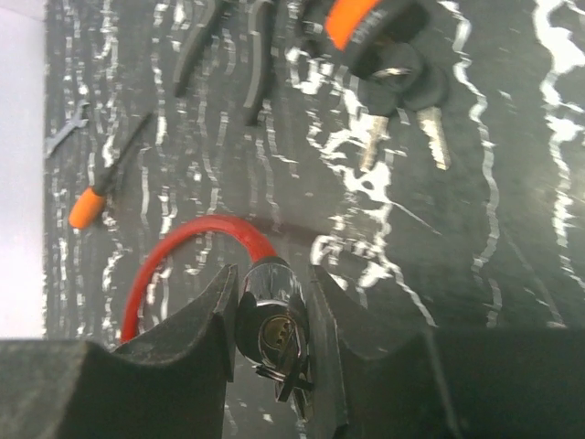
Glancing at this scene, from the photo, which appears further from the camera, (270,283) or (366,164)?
(366,164)

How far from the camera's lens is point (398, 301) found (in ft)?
0.685

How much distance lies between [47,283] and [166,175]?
1.226 ft

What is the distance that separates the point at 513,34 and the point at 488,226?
0.086 metres

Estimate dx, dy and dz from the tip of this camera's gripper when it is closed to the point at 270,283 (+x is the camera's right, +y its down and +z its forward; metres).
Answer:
(0.005, 0.002, -0.018)

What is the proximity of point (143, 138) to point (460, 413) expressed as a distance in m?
0.428

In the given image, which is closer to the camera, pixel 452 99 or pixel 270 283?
pixel 270 283

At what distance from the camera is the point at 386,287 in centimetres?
21.4

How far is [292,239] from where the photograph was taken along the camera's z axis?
26.1 centimetres

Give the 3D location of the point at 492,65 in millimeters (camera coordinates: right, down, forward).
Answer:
(92, -71, 184)

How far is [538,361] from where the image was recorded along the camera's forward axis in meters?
0.033

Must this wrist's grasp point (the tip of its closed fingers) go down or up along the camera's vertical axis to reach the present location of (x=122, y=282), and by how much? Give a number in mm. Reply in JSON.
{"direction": "down", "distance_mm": 49}

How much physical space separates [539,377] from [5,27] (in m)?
0.917

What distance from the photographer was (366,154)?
0.744 feet

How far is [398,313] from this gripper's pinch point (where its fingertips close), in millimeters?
95

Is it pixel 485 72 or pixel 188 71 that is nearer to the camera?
pixel 485 72

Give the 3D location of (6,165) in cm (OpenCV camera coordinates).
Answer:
(-49.0, -9.3, 66.0)

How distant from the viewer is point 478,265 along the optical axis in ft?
0.601

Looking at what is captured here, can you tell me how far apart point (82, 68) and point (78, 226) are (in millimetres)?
235

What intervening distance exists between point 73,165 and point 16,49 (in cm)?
33.3

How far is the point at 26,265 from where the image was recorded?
0.658m

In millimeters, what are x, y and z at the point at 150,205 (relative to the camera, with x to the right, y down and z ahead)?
(-142, -14, 392)

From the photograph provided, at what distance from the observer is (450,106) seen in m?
0.197

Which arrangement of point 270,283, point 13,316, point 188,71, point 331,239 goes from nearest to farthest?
point 270,283 < point 331,239 < point 188,71 < point 13,316

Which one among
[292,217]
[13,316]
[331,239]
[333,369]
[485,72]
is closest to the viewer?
[333,369]

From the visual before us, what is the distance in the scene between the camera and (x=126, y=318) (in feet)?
1.313

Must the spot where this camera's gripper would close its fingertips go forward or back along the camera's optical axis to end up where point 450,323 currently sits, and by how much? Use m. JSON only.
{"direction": "forward", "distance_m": 0.042}
